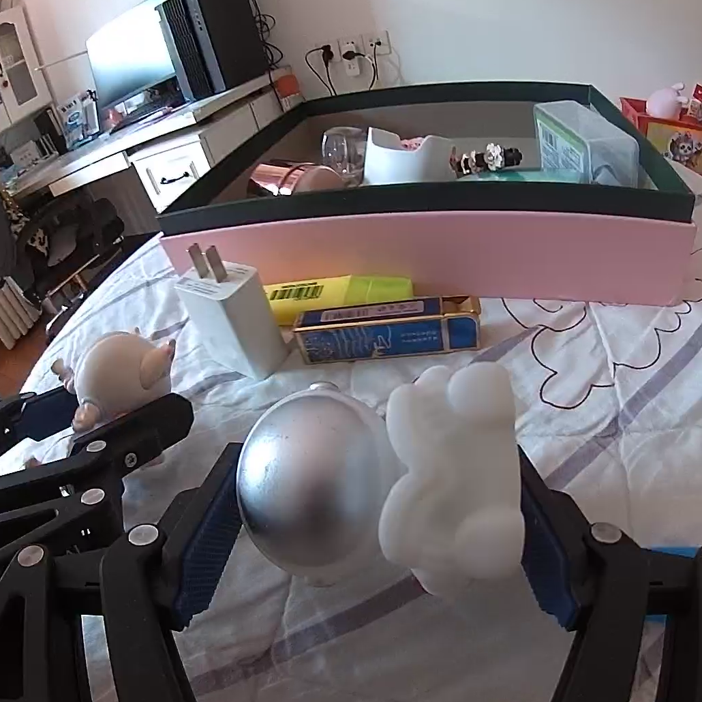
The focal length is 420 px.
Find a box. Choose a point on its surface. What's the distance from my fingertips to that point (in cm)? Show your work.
Where the fingertips would meet: at (374, 461), depth ≈ 12.9 cm
Box: at (422, 326), depth ≈ 17.2 cm
Ahead = object depth − fingertip depth = 17.2 − 12.9 = 4.3 cm
Right of the fingertips ≈ 2.0 cm
Down from the fingertips ≈ -4.5 cm
Total distance = √(ahead² + right² + down²) = √(4.3² + 2.0² + (-4.5)²) = 6.5 cm
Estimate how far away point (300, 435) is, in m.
0.092
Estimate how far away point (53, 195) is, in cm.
127.1
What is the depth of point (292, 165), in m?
0.245
